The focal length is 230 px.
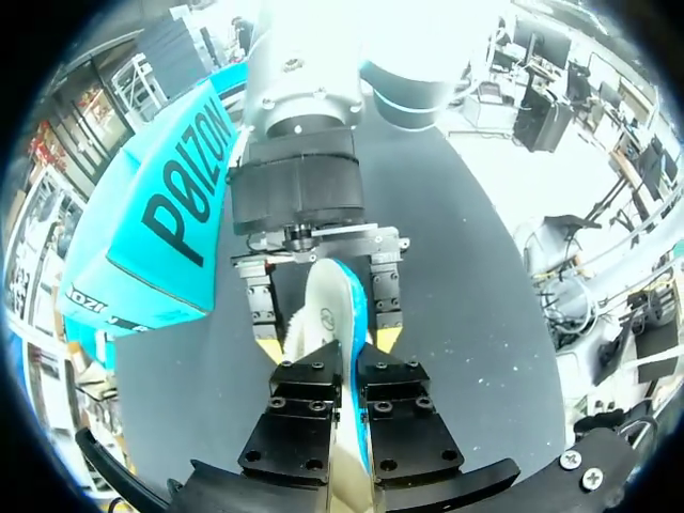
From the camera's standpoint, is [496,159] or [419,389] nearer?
[419,389]

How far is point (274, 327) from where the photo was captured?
0.162m

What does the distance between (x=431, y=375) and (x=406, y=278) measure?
9.9cm

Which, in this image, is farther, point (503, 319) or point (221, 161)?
point (221, 161)

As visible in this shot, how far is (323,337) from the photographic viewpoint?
132mm

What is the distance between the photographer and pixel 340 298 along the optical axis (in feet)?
0.384

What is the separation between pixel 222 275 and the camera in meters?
0.244

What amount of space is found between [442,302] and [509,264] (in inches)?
4.03

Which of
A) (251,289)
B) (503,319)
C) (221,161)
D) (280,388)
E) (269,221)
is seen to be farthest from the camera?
(221,161)

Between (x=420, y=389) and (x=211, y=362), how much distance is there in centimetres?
22.8

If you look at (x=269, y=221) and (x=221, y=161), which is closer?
(x=269, y=221)

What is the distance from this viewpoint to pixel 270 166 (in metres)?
0.106

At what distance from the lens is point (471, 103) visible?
1144 mm

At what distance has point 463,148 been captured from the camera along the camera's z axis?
1344 millimetres

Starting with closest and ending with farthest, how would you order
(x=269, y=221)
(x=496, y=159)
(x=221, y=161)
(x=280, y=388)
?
1. (x=280, y=388)
2. (x=269, y=221)
3. (x=221, y=161)
4. (x=496, y=159)

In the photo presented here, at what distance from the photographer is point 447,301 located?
0.207m

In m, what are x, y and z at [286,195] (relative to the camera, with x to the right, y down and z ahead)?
(-0.031, -0.034, 0.106)

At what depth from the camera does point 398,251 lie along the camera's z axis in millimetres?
157

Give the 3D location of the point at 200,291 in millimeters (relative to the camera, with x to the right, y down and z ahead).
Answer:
(-165, 31, 212)

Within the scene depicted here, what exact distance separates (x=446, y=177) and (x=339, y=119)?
20.2cm

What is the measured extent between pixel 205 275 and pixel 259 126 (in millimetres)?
180

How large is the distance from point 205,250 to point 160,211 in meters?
0.081

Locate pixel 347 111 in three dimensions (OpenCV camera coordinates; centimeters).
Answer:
(0.0, -10.9, 13.6)
